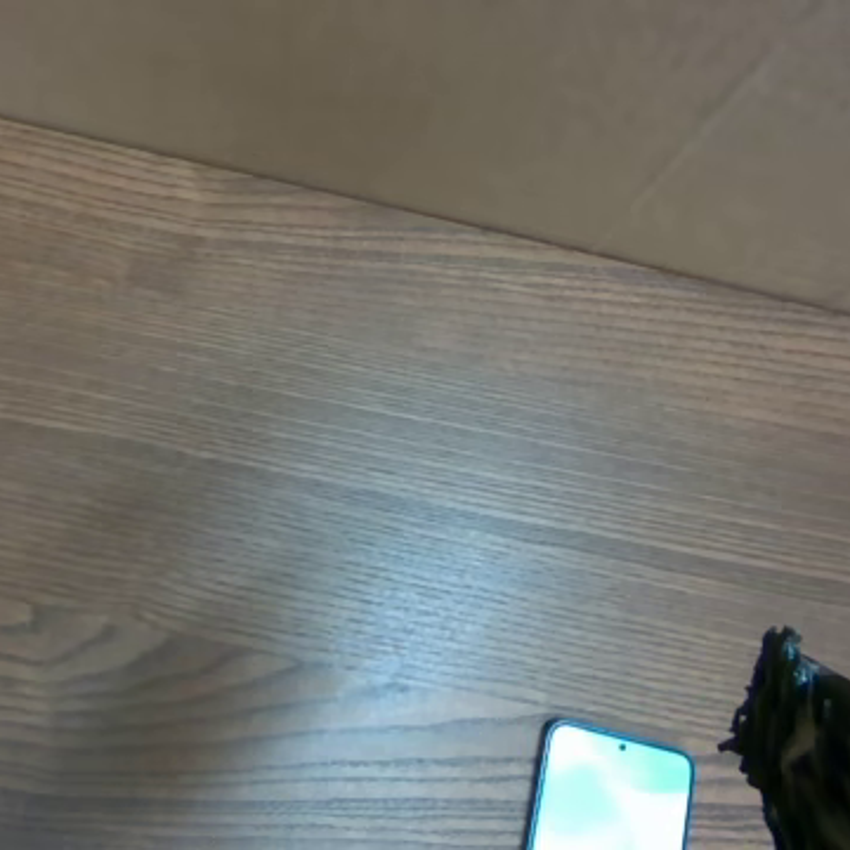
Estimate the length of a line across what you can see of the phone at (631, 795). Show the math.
Real size ≈ 7.5 cm
Endpoints: (537, 783), (687, 803)
Apparent size = √((687 - 537)² + (803 - 783)²) = 151 px
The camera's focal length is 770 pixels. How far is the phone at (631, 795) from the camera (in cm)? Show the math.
Depth = focal length × real size / apparent size = 770 × 7.5 / 151 = 38.2 cm
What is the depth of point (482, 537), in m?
0.402
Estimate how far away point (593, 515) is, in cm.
41.1
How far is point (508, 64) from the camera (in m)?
0.329
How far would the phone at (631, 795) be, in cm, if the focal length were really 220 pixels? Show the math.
Depth = focal length × real size / apparent size = 220 × 7.5 / 151 = 10.9 cm
